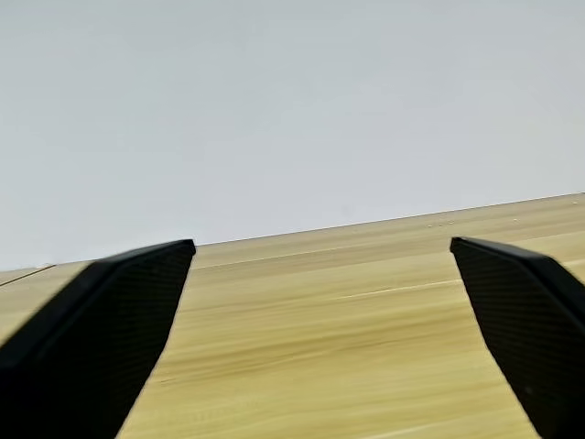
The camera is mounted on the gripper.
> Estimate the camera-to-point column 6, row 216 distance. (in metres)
Close to 0.583 meters.
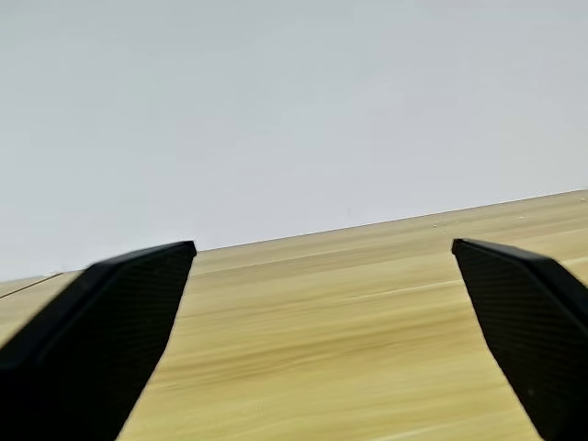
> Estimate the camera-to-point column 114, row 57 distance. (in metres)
Close to 0.503 meters.
